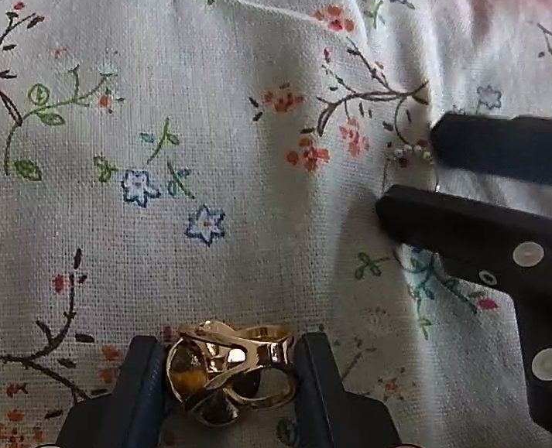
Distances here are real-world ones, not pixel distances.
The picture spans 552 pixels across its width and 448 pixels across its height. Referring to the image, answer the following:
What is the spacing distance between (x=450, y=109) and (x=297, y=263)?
69 millimetres

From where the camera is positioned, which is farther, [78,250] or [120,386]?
[78,250]

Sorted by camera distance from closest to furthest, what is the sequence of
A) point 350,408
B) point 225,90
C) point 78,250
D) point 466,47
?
point 350,408
point 78,250
point 225,90
point 466,47

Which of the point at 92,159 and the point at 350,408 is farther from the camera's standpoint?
the point at 92,159

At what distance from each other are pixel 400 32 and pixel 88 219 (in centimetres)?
10.6

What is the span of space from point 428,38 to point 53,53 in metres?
0.111

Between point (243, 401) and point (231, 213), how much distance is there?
4.3 centimetres

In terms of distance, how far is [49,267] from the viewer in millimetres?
118

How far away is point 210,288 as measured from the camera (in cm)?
12.4

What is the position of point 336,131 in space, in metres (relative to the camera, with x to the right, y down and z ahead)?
(0.016, -0.023, 0.144)

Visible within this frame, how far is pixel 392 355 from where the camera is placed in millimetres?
124

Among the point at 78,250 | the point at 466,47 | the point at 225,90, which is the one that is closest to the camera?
the point at 78,250

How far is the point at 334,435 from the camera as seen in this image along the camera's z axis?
84mm

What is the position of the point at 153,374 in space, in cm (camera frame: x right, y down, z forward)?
(-2.2, 2.8, 9.9)

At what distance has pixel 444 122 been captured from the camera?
0.150 meters

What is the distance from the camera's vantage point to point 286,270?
0.128 meters

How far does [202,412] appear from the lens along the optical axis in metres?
0.111

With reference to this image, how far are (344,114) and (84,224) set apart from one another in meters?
0.071

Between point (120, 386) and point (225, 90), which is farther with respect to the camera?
point (225, 90)

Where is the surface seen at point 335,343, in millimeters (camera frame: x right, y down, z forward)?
(13, 26, 123)

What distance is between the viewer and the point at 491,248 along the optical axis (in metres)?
0.120

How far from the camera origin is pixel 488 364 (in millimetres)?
129

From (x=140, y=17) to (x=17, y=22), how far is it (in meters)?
0.036
